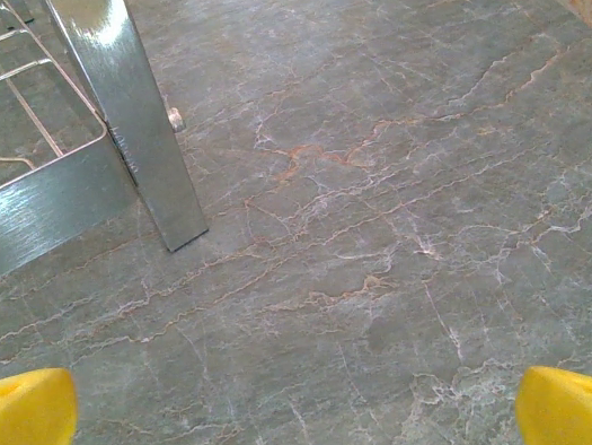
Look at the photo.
Question: Give the 3D distance separating the rack leg at pixel (121, 92) and pixel (487, 343).
(1) 152mm (2) 240mm
Answer: 1

Question: Give the 3D distance separating pixel (486, 396) and pixel (131, 236).
(1) 658mm (2) 156mm (3) 1352mm (4) 321mm
Answer: 2

Question: Give the 3D distance separating pixel (341, 194) and pixel (25, 227).
(1) 64mm (2) 32mm (3) 127mm
Answer: 3

Question: Give the 3D distance separating pixel (386, 136) and pixel (553, 122).
(1) 87mm (2) 129mm (3) 59mm (4) 40mm
Answer: 1

